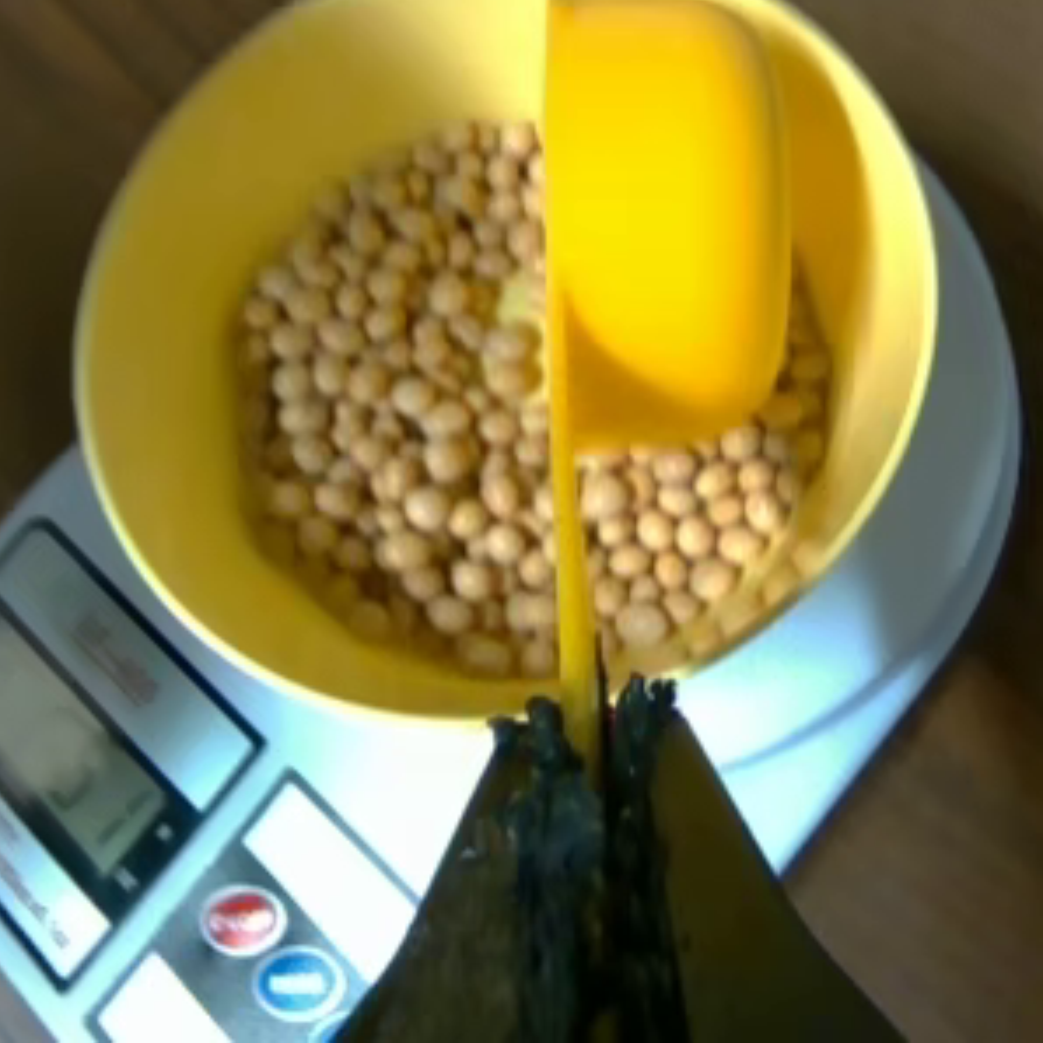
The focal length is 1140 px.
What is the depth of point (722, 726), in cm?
17.4
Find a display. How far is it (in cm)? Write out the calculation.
Position in the image: (57, 757)
Edge pixels: (5, 781), (85, 709)
Size in the image = sqrt((85 - 5)^2 + (781 - 709)^2) = 108 px
Real size ≈ 2.0 cm
Depth = focal length * real size / size in the image = 1140 * 2.0 / 108 = 21.1 cm
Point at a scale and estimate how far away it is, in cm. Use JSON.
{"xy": [173, 831], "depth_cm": 19.8}
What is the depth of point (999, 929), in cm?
19.1
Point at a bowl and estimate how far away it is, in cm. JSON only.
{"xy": [400, 50], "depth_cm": 18.6}
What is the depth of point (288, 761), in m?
0.197
